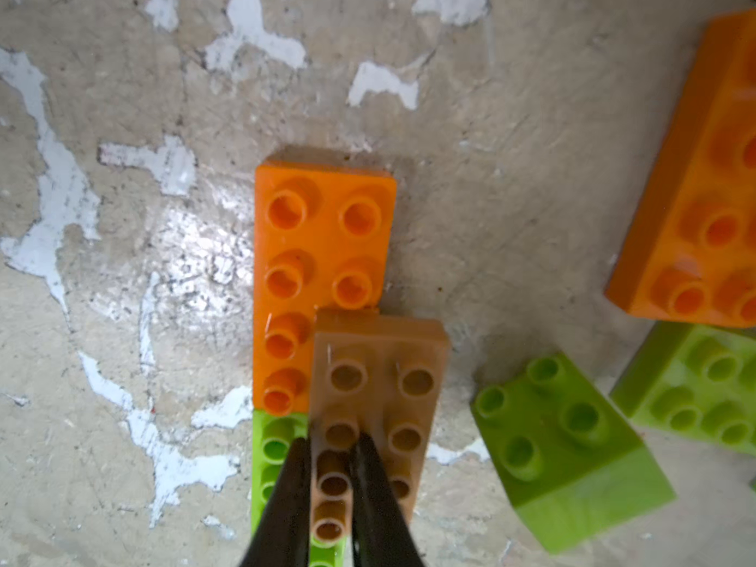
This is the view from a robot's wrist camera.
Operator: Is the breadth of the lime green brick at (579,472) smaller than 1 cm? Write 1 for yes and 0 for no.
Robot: 0
